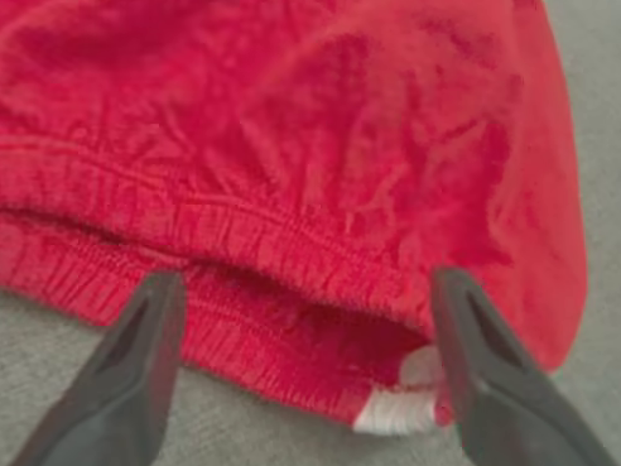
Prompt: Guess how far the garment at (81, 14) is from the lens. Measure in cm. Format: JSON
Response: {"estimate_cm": 14.0}

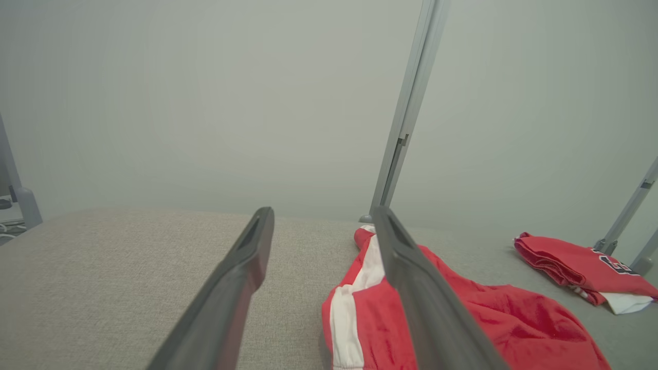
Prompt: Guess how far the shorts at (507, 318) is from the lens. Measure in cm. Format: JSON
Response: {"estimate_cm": 22.5}

